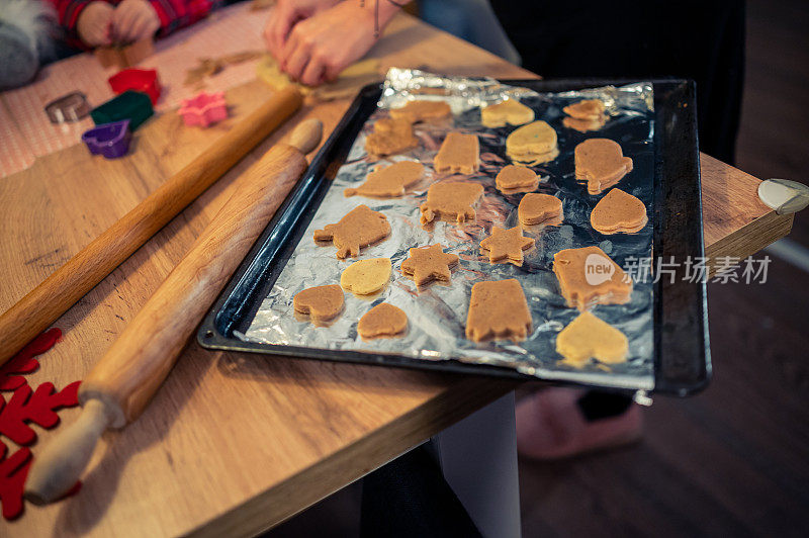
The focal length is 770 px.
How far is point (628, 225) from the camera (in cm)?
57.5
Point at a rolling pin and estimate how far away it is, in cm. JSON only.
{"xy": [168, 317], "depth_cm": 52.9}
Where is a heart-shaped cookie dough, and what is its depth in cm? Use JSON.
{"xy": [591, 342], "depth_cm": 49.6}
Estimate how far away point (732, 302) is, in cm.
108.8
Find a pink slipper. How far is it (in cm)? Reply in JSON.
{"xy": [569, 426], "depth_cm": 95.9}
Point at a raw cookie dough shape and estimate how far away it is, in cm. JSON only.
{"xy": [388, 180], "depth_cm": 65.4}
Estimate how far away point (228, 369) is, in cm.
53.3
